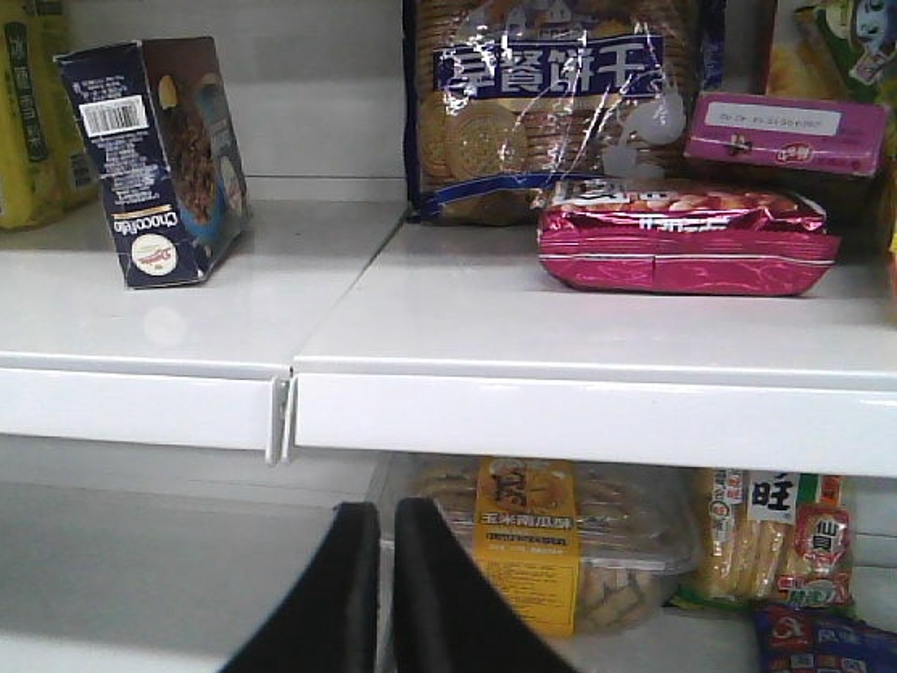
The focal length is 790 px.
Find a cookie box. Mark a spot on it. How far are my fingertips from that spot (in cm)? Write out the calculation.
Where the fingertips would meet: at (380, 560), depth ~ 12.0 cm
Cookie box: at (147, 97), depth ~ 38.8 cm
Ahead = object depth - fingertip depth = 38.8 - 12.0 = 26.8 cm
Right of the fingertips ~ -11.3 cm
Down from the fingertips ~ -15.9 cm
Distance = sqrt(ahead**2 + right**2 + down**2) = sqrt(26.8**2 + (-11.3)**2 + (-15.9)**2) = 33.1 cm
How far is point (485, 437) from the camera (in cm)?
29.1
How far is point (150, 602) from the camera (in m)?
0.653
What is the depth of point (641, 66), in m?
0.476
